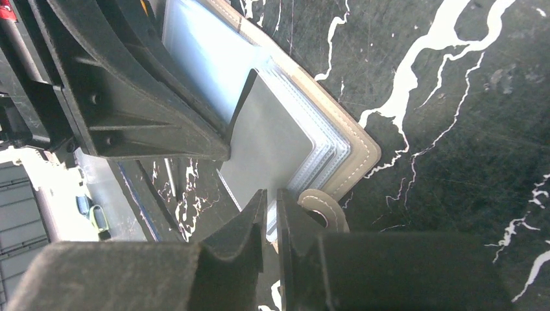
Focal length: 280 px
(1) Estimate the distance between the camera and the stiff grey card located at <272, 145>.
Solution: ~14.7 cm
